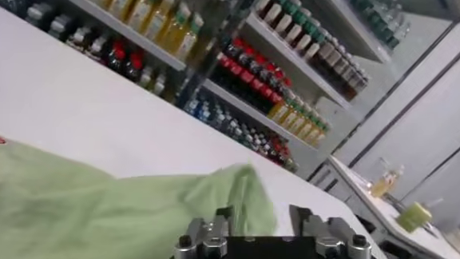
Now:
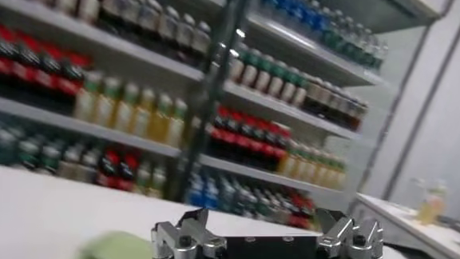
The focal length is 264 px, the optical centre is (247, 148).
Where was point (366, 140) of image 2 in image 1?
[355, 112]
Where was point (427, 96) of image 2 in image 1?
[423, 89]
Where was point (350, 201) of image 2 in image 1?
[322, 160]
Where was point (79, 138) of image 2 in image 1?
[86, 20]
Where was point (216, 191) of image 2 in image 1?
[207, 115]
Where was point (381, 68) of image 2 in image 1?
[394, 49]
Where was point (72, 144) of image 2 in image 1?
[80, 25]
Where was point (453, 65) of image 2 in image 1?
[458, 68]
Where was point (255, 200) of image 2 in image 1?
[241, 133]
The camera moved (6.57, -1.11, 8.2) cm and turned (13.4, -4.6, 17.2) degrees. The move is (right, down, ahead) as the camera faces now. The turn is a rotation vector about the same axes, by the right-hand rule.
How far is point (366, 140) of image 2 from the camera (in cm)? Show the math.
In image 1: (355, 112)
Lens distortion: small
With the camera's turn undone = (355, 112) rotated by (-13.4, 4.6, -17.2) degrees = (371, 139)
Disparity in x = 371 - 366 = 5 px, too small to triangulate
Depth by eye: about 151.8 cm
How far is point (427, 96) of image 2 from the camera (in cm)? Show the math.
In image 1: (423, 89)
Lens distortion: small
With the camera's turn undone = (423, 89) rotated by (-13.4, 4.6, -17.2) degrees = (429, 97)
Disparity in x = 429 - 427 = 2 px, too small to triangulate
Depth by eye: about 247.7 cm
